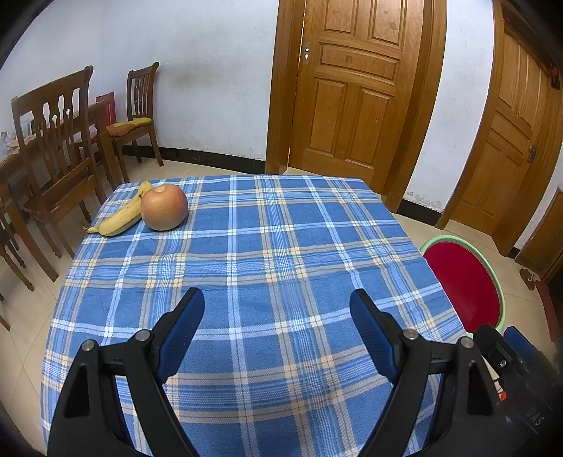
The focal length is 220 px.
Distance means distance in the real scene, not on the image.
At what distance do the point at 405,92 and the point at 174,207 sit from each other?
150.2 cm

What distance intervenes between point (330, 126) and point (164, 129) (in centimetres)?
135.8

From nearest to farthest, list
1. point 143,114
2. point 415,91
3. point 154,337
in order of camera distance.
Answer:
point 154,337, point 415,91, point 143,114

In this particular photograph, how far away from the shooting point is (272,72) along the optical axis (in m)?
1.043

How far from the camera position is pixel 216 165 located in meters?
1.620

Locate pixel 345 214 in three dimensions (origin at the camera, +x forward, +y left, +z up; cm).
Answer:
(36.3, -11.5, 3.2)

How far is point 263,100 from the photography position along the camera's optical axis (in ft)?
3.898

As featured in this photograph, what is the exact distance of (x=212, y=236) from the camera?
0.295 m

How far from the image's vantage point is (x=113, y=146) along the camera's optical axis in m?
1.099

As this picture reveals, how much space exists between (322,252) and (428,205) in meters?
1.397

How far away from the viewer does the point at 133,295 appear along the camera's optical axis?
20.8 cm

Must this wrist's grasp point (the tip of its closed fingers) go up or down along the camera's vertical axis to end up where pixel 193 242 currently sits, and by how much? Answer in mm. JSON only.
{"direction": "up", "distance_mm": 22}

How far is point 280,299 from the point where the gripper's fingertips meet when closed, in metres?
0.109

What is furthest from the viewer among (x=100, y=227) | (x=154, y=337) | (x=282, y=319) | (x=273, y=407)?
(x=100, y=227)

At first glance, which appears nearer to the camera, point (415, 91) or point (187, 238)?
point (187, 238)

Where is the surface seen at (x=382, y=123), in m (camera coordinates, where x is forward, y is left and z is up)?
(1.216, -0.707, 0.748)

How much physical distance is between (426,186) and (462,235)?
1.940 feet

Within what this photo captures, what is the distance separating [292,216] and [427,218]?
4.656 feet

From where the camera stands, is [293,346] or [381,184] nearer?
[293,346]

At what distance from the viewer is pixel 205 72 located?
3.700 feet

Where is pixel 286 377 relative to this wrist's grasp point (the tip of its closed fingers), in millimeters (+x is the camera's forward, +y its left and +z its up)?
(38, -8, -100)

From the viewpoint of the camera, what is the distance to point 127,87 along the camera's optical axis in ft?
3.898

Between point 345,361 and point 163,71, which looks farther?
point 163,71

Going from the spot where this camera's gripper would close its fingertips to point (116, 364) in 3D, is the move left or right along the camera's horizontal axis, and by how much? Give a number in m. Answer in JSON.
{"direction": "left", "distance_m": 0.061}

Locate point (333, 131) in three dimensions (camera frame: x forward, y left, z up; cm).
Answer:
(139.5, -39.3, 72.8)

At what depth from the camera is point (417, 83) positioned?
0.904 m

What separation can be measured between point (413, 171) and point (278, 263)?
1.306 metres
